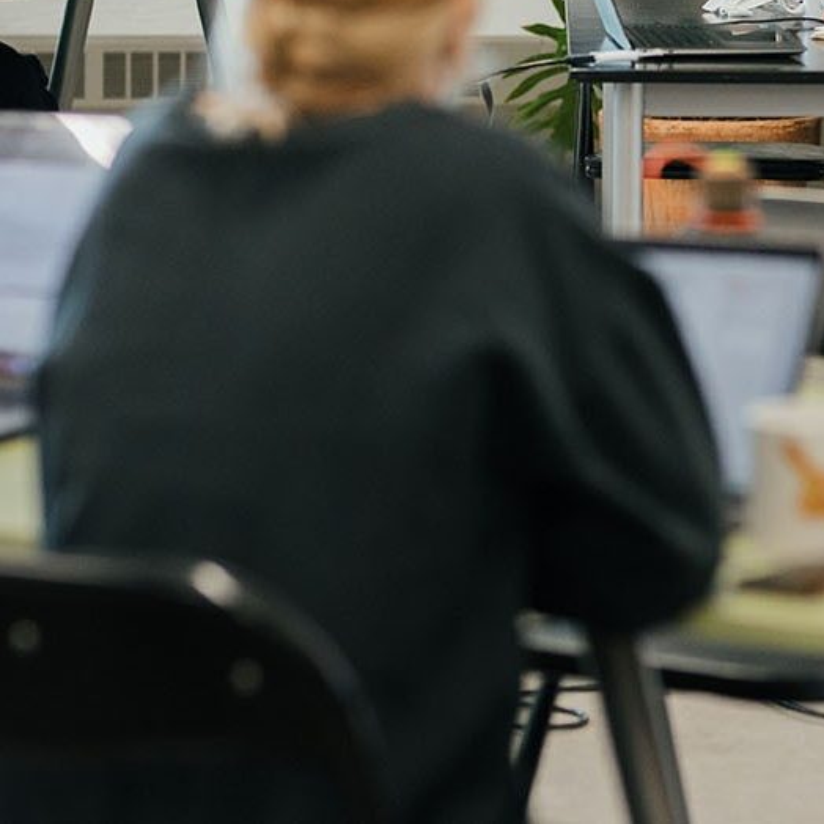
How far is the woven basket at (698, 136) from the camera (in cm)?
881.9
